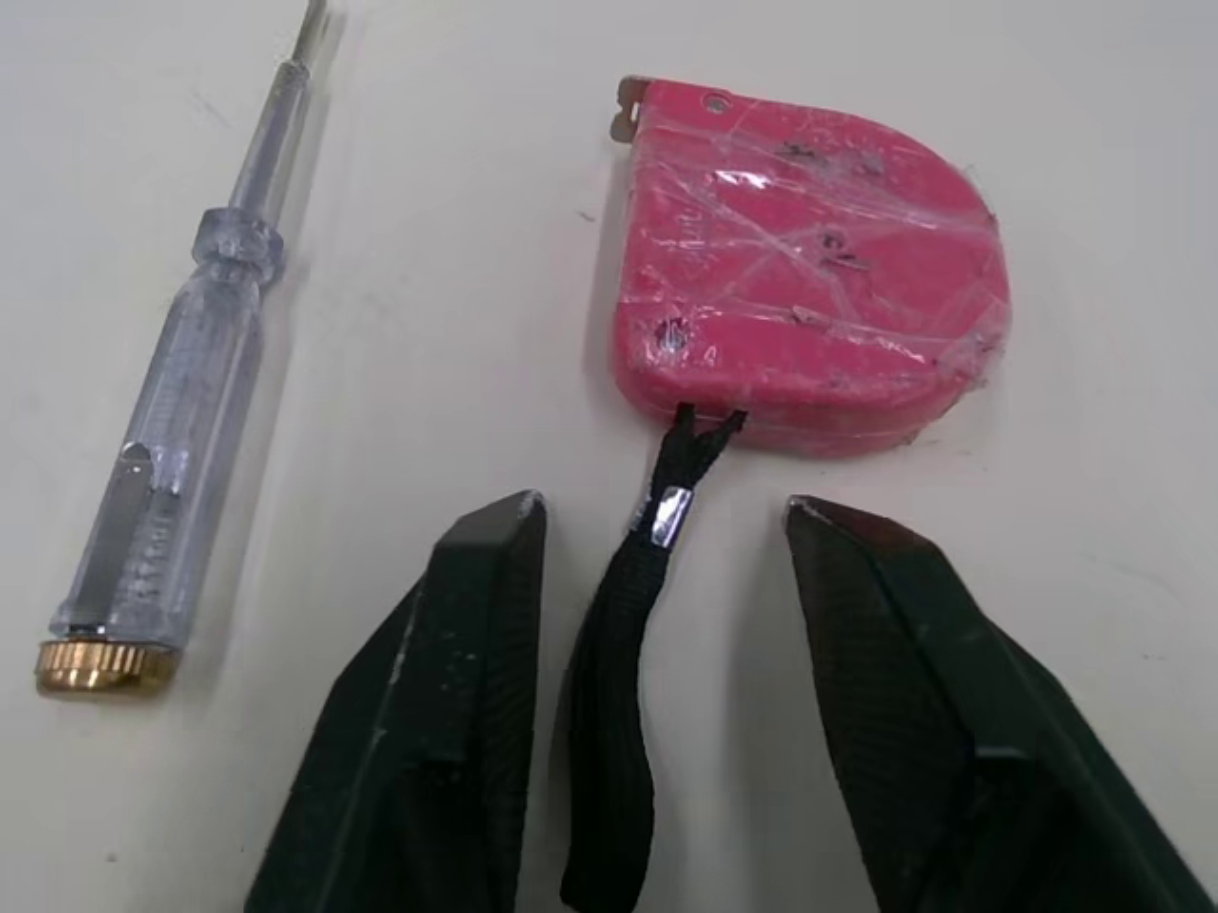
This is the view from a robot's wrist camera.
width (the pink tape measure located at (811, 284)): 6 centimeters.
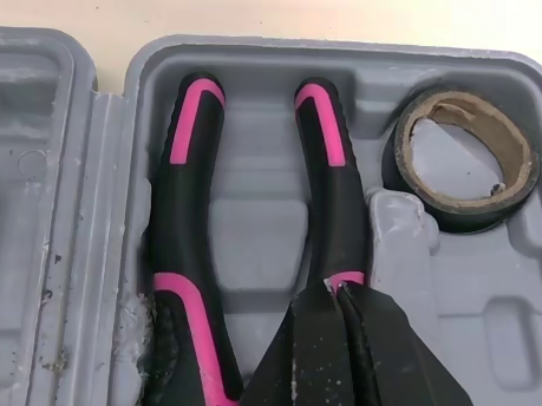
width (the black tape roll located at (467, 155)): 4 centimeters.
